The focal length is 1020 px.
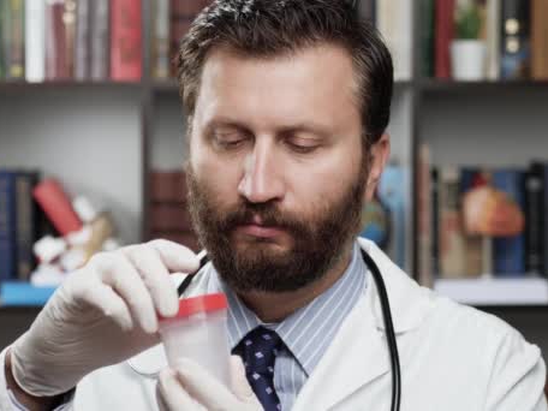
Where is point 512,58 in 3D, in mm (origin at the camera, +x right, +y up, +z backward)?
(564, 348, -2406)

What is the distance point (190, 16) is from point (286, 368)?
1209mm

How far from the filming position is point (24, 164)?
103 inches

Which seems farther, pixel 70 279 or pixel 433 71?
pixel 433 71

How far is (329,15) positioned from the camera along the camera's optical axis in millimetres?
1415

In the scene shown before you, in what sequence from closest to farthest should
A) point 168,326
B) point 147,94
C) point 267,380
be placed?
point 168,326, point 267,380, point 147,94

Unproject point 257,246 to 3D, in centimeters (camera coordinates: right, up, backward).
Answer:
(-2, -5, -128)

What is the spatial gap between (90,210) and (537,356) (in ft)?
4.27

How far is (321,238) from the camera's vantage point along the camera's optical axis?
1.31 m

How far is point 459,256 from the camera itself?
2464mm

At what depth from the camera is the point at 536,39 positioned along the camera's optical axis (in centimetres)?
240

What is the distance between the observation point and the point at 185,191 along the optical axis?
2358mm

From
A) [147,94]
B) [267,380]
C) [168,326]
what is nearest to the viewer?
[168,326]

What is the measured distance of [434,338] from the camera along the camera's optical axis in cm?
141

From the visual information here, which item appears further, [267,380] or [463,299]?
[463,299]

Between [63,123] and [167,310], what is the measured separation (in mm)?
1688

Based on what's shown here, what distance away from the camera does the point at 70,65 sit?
235 cm

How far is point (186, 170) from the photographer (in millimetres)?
1405

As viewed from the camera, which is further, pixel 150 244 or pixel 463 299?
pixel 463 299

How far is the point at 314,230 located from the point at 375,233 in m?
1.09

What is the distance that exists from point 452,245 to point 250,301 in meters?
1.18

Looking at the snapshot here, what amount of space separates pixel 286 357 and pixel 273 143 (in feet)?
0.95

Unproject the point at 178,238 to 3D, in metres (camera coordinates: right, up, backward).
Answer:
(-0.22, -0.08, -2.36)
